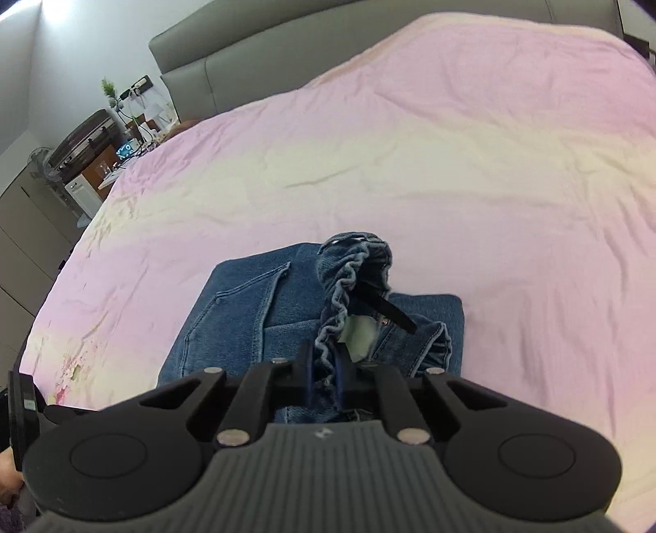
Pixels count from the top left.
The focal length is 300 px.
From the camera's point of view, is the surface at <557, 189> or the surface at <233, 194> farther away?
the surface at <233, 194>

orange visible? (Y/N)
N

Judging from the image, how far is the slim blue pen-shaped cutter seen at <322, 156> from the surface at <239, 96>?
not found

